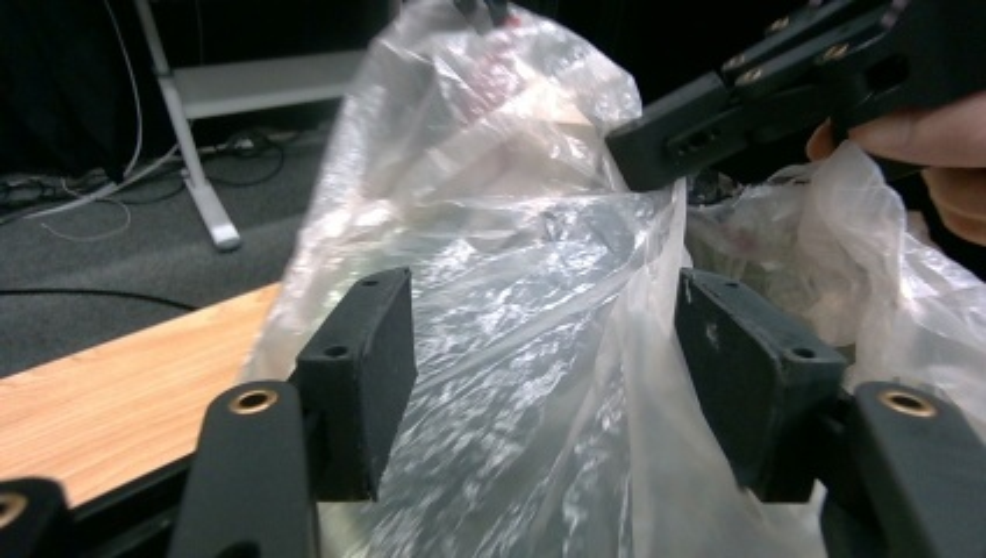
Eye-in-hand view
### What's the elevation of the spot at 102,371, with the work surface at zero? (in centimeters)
around 0.0 cm

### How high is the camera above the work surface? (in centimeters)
around 31.1 cm

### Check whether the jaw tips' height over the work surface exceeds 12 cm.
yes

